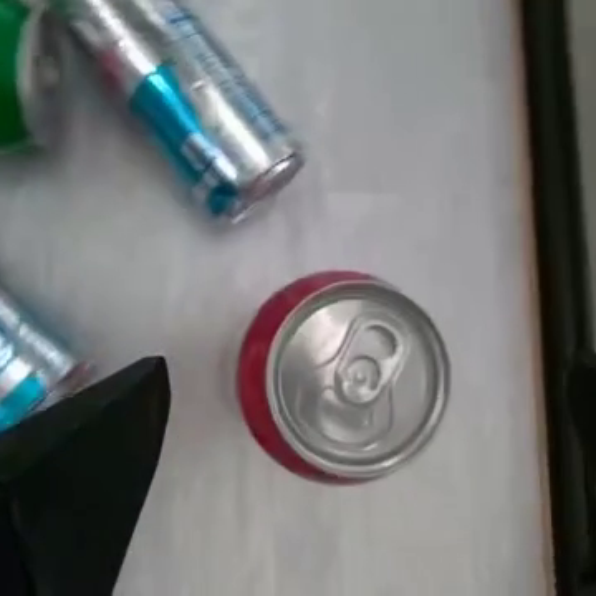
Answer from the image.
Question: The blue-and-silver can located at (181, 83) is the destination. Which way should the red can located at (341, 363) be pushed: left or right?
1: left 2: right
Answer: 1

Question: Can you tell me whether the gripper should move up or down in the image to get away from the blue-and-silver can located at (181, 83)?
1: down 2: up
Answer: 1

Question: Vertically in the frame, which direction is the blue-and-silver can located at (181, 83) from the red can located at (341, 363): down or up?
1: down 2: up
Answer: 2

